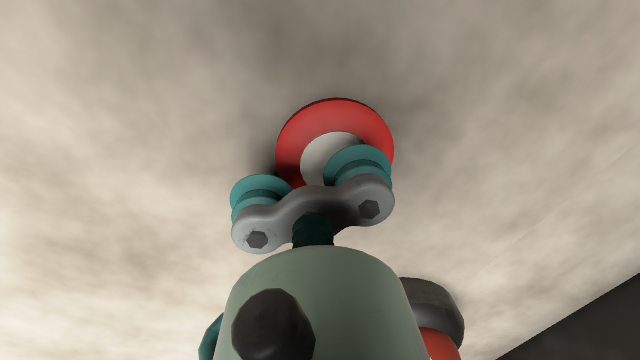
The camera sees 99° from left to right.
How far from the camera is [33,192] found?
16.0 cm

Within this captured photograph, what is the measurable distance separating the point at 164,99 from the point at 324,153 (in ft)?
0.279

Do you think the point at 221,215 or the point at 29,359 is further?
the point at 29,359

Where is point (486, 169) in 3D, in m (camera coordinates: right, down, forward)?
(0.105, -0.007, 0.172)

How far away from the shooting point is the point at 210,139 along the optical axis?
0.150 m

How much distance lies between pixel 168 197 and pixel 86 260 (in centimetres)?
8.8

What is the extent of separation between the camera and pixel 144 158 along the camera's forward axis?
15.3cm

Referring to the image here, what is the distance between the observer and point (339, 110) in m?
0.137

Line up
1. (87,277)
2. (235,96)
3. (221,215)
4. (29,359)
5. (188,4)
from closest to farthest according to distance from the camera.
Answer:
(188,4) → (235,96) → (221,215) → (87,277) → (29,359)

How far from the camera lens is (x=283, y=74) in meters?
0.134

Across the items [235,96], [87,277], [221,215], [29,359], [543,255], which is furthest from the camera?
[29,359]

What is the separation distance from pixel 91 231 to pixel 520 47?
0.889ft

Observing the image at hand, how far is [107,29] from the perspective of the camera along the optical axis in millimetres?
119

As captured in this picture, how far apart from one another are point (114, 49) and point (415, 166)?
166 millimetres

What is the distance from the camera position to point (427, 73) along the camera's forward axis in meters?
0.138

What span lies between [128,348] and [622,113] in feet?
1.367

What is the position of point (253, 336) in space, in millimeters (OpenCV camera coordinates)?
(-10, 23, 41)

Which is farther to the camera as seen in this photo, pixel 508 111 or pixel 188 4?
pixel 508 111

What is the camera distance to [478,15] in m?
0.126

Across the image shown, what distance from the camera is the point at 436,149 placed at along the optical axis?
162 millimetres

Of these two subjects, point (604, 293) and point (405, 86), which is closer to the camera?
point (405, 86)

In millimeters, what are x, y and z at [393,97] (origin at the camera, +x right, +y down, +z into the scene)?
(39, -43, 144)
